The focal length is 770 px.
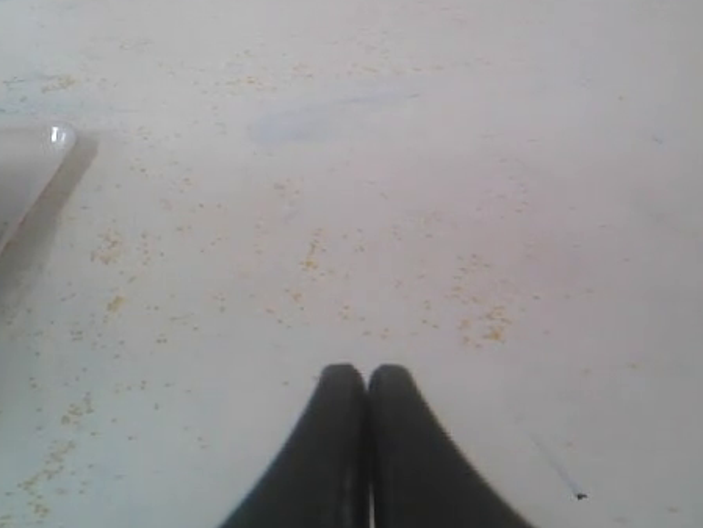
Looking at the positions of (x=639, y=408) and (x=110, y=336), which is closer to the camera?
(x=639, y=408)

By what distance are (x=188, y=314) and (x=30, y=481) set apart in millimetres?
93

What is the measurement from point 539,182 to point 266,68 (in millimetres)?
221

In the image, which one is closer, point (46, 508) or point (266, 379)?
point (46, 508)

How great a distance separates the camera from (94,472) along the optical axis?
299 millimetres

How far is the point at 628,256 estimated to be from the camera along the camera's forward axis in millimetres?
341

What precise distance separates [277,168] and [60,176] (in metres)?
0.13

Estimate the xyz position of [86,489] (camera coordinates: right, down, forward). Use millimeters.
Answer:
(-98, 83, 294)

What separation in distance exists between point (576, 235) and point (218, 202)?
0.19 meters

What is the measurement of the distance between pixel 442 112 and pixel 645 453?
0.24 m

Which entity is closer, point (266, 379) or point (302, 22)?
point (266, 379)

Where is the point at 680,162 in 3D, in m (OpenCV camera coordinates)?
(0.163, -0.051, 0.383)

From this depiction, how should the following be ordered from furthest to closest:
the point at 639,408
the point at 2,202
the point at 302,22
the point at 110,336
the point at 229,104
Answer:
the point at 302,22
the point at 229,104
the point at 2,202
the point at 110,336
the point at 639,408

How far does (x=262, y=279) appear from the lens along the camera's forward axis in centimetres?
36.3

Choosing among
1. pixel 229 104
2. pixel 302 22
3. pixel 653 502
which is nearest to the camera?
pixel 653 502

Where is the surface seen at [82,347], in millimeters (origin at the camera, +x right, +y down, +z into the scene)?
(-120, 37, 349)

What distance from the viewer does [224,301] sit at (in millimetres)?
356

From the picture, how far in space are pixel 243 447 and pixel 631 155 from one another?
0.24 m

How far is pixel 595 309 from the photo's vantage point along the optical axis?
32.2 centimetres

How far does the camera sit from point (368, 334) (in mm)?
330

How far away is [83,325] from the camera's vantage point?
35.9cm

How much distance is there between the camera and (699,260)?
0.33 meters

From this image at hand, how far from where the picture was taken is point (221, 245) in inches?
15.23
